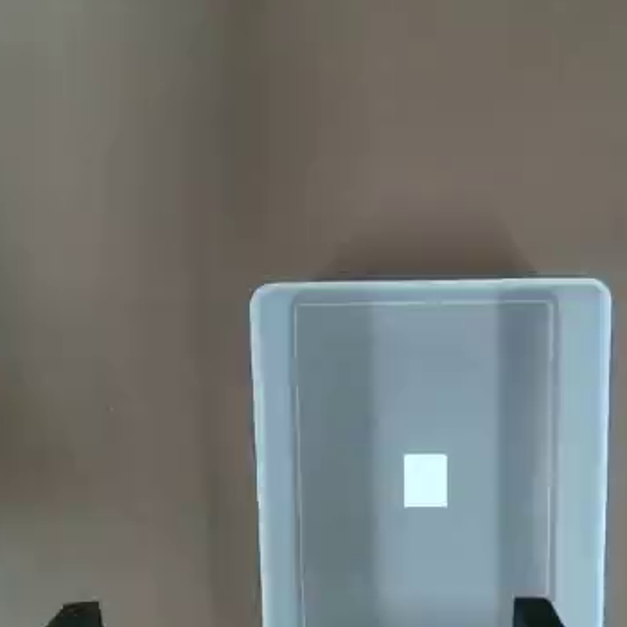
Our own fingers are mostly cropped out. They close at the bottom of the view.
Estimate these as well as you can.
Input: How far should the end effector advance along its axis to be level with the small white label (centimeters)? Round it. Leave out the unit.
Output: 42
Input: lateral offset of the small white label from the gripper fingers (centimeters)? Round it.
Output: right by 7
